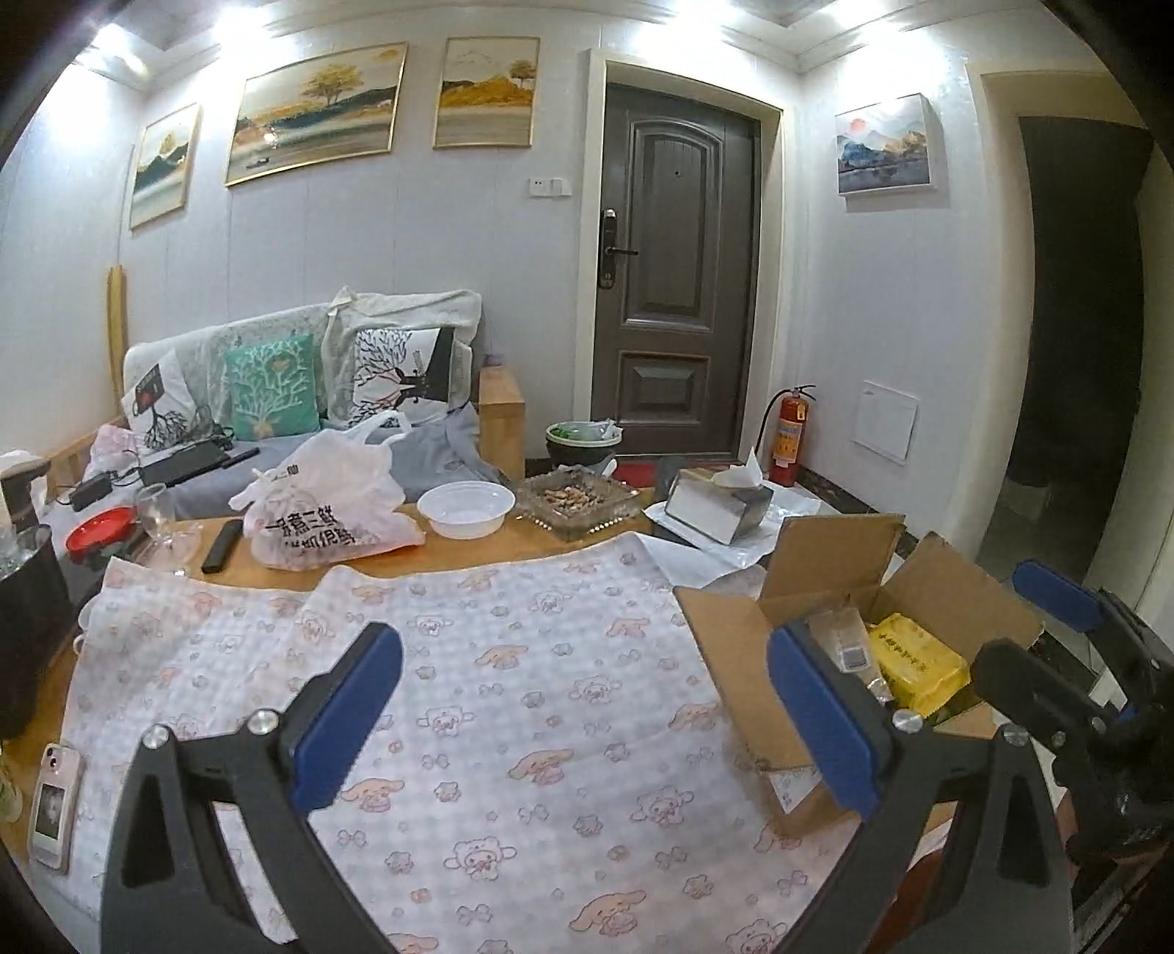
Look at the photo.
Would tapping the white plastic bag at pixel (331, 507) from the right move it closer to the middle of the image? Answer: No
Turning the image 90 degrees counterclockwise, in which half would the white plastic bag at pixel (331, 507) land, top or bottom? Answer: Bottom
